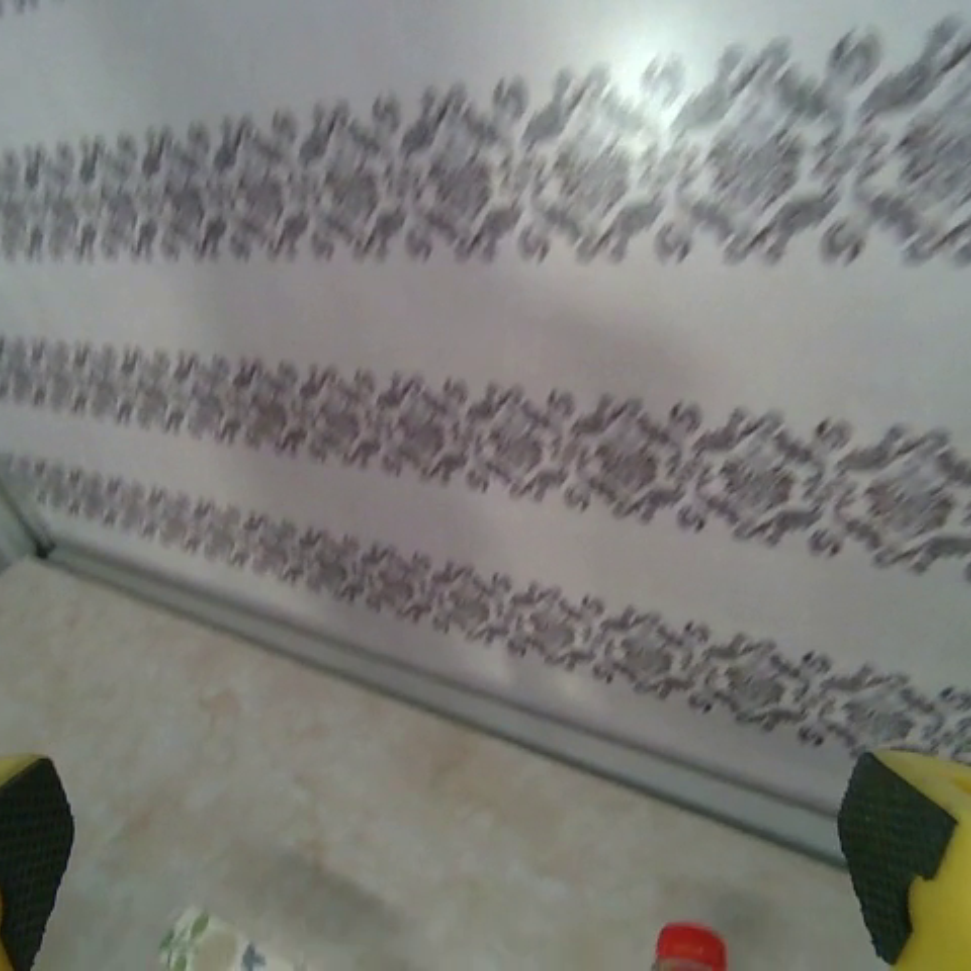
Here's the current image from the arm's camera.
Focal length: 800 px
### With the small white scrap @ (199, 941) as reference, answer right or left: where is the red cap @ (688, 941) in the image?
right

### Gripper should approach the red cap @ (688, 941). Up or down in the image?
down

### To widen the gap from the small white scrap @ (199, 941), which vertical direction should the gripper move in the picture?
up

